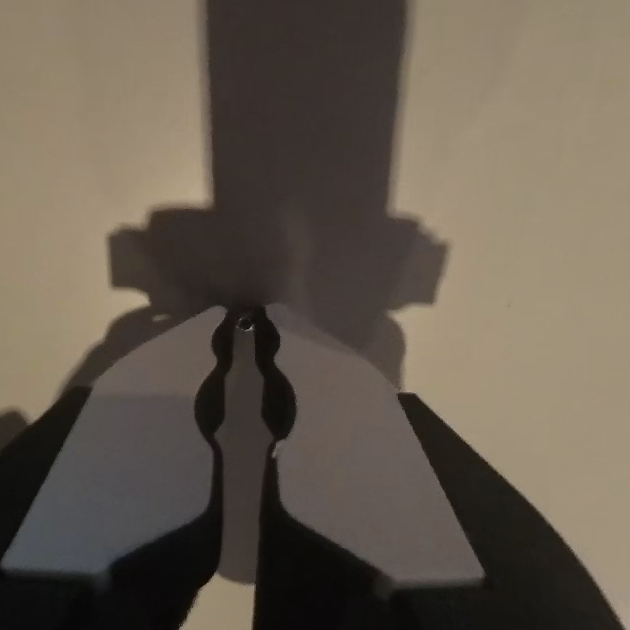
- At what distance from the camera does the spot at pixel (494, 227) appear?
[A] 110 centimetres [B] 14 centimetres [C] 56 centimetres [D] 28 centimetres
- [B]
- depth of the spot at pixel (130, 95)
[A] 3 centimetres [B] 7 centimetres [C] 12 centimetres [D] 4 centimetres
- [C]
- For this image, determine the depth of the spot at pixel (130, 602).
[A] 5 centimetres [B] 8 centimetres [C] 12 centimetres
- [A]
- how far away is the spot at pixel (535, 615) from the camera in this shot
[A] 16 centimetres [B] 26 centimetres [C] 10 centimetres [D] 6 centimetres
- [D]
